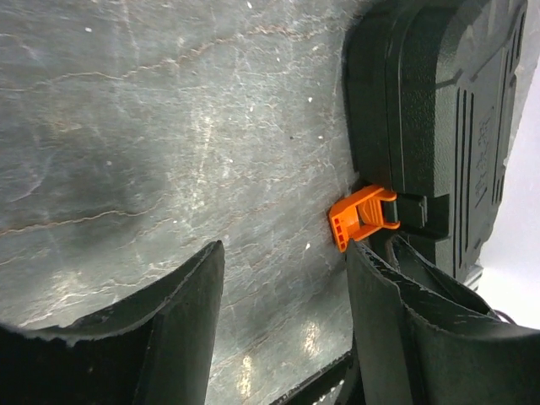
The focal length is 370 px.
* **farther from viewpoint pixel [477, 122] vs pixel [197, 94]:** Pixel [477, 122].
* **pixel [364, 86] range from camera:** 21.1 cm.
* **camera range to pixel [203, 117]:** 16.2 cm.
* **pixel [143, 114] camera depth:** 14.3 cm.
